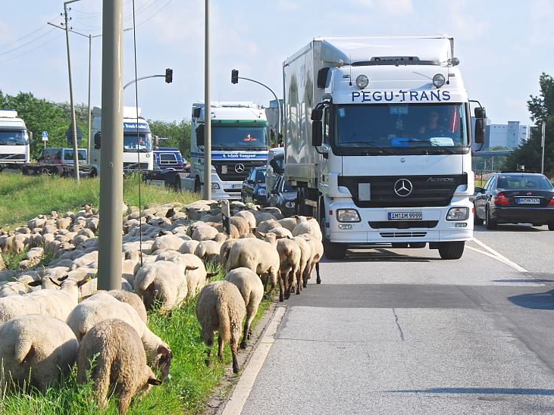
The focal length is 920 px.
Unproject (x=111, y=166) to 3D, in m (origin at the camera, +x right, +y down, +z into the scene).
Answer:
(-1.70, -0.43, 9.50)

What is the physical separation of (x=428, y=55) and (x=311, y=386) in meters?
11.4

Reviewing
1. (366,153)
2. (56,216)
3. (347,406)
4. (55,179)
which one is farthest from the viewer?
(55,179)

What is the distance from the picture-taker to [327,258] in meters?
18.8

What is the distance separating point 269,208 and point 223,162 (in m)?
14.2

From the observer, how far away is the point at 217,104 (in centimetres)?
3402

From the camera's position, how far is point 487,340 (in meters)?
9.84

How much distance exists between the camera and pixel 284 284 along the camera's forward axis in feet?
42.6

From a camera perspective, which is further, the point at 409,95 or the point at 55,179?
the point at 55,179

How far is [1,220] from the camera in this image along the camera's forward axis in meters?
38.7

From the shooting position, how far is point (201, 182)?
3370 centimetres

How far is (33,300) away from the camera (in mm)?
7568

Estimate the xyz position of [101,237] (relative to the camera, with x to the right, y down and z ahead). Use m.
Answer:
(-1.82, 0.31, 9.60)

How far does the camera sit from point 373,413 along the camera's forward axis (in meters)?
6.90

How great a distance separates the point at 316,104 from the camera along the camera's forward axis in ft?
61.9

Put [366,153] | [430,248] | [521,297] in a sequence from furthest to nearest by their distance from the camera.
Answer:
[430,248] > [366,153] > [521,297]

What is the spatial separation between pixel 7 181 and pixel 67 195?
370 inches

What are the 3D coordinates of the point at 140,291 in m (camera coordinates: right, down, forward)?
(-1.40, 0.87, 9.46)

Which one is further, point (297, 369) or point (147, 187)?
point (147, 187)

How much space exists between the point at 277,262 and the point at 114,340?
603 cm

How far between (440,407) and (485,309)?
5269 mm

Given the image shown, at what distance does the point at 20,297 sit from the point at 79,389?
1771mm

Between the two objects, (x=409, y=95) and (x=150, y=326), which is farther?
(x=409, y=95)
